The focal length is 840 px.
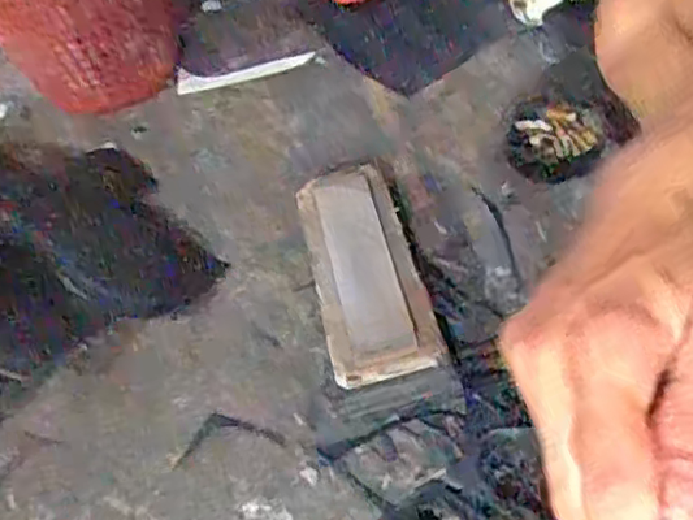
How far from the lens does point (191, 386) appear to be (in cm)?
72.8

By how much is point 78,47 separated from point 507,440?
0.652 metres

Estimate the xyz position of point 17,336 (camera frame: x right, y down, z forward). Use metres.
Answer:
(-0.280, 0.064, 0.741)

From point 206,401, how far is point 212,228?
17.4cm

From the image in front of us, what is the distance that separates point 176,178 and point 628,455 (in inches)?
28.51

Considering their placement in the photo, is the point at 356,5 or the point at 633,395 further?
the point at 356,5

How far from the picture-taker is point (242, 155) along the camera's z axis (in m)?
0.897

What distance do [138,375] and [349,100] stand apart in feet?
1.220

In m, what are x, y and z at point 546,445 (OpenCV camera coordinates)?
(0.067, 0.062, 0.278)

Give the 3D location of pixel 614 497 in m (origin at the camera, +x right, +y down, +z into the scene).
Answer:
(0.074, 0.065, 0.229)

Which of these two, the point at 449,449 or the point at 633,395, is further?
the point at 449,449

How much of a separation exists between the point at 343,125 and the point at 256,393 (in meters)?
0.312

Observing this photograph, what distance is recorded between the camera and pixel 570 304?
27.3 centimetres

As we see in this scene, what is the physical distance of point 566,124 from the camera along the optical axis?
0.787 m

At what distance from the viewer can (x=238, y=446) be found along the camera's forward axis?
2.241 ft

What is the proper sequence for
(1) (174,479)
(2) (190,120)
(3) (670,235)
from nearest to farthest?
(3) (670,235), (1) (174,479), (2) (190,120)

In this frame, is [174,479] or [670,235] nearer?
[670,235]

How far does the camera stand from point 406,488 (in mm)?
629

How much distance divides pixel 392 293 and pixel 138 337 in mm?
230

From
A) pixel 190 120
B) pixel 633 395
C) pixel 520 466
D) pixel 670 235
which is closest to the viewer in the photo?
pixel 633 395

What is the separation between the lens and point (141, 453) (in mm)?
695

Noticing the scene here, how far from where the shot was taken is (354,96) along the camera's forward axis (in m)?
0.923

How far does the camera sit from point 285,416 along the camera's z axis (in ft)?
2.260
